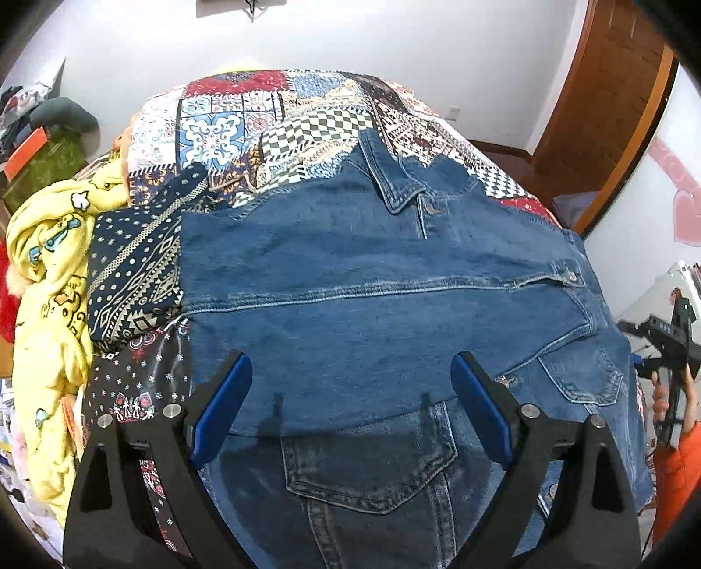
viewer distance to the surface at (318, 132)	37.6 cm.
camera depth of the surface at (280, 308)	20.2 cm.
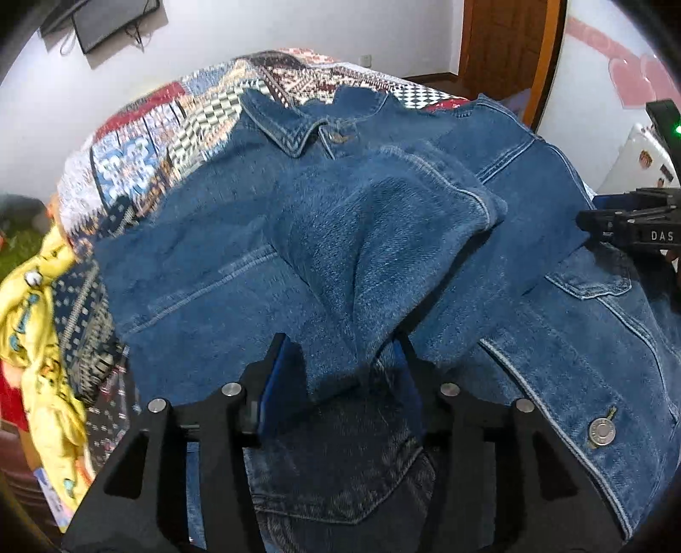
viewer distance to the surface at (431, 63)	141.7 cm.
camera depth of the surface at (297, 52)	52.0 cm.
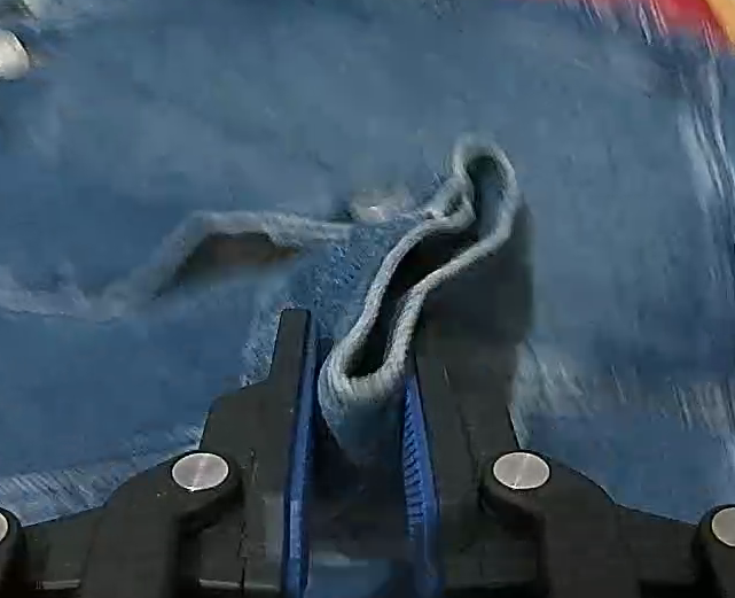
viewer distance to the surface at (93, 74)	24.7 cm.
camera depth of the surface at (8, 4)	25.5 cm.
